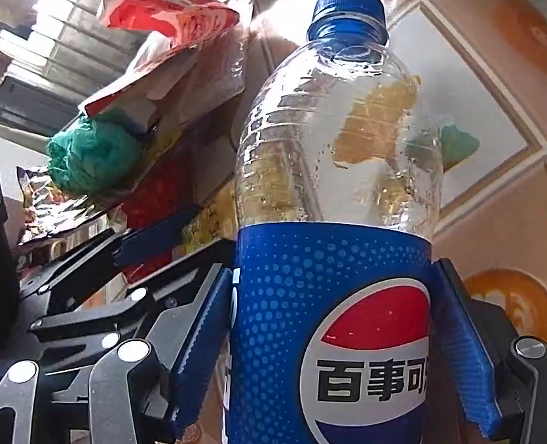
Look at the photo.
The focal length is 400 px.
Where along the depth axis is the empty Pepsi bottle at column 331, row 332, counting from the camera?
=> Approximately 9.8 cm.
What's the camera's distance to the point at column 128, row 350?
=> Approximately 8.6 cm.
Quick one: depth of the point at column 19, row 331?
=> Approximately 14.6 cm.
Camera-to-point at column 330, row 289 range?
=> Approximately 10.0 cm.
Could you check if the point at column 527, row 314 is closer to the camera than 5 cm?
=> No.
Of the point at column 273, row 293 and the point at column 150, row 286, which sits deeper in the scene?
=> The point at column 150, row 286.
